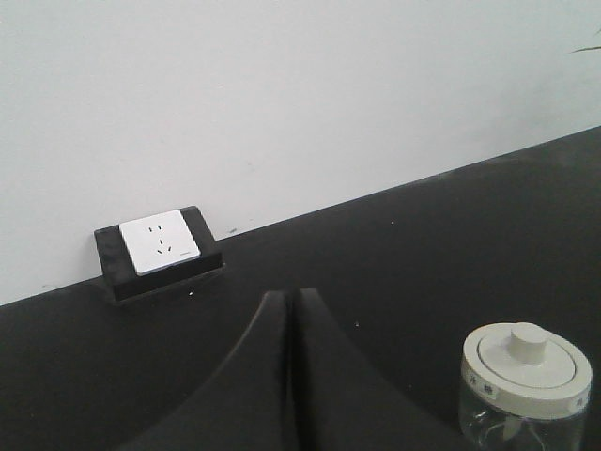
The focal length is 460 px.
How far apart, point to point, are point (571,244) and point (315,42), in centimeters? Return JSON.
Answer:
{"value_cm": 46.9}
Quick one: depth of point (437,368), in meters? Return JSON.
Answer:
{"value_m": 0.427}
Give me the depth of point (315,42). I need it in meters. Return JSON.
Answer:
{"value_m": 0.719}
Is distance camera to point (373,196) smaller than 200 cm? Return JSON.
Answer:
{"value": true}
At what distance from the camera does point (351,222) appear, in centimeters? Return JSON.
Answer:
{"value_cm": 75.8}
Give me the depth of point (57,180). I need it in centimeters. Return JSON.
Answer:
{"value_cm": 59.4}
